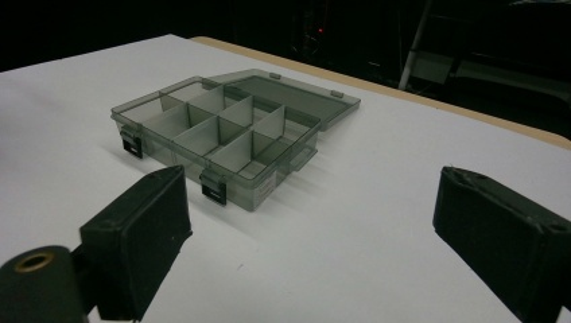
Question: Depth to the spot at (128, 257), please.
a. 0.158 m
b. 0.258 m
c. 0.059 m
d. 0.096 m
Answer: c

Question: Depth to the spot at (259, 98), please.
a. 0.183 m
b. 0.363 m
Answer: b

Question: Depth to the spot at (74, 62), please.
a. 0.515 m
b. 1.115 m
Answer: a

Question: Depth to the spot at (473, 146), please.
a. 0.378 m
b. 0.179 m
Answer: a

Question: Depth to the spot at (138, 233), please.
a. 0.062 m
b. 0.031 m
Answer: a

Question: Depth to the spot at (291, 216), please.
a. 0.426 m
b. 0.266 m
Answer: b

